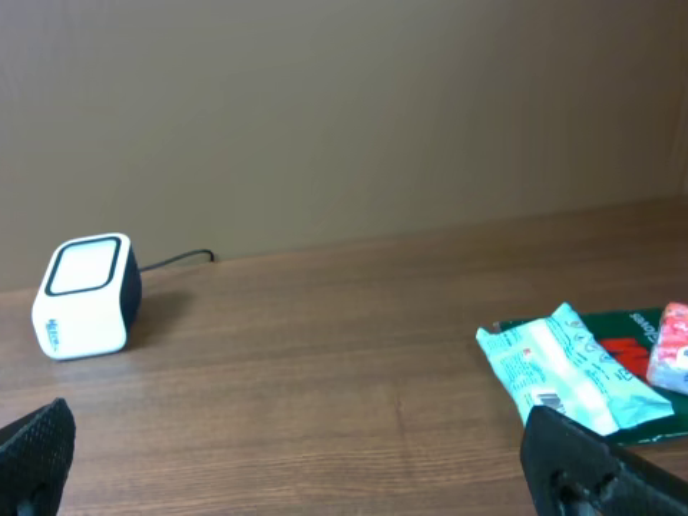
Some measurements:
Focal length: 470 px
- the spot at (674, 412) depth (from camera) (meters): 0.327
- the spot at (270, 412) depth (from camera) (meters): 0.362
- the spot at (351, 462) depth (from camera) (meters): 0.314
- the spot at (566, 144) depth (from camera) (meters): 0.621
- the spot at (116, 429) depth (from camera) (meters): 0.356
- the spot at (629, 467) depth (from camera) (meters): 0.072
